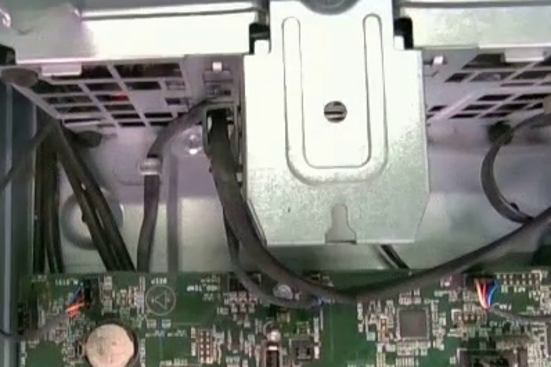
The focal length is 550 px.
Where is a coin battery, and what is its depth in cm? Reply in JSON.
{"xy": [107, 349], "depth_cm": 22.1}
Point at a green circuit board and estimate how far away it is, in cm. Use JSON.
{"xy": [381, 359], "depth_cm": 22.1}
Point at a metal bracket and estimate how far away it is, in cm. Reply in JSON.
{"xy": [332, 139], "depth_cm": 14.7}
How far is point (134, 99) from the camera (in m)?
0.196
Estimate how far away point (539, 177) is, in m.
0.236
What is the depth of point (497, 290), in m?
0.220
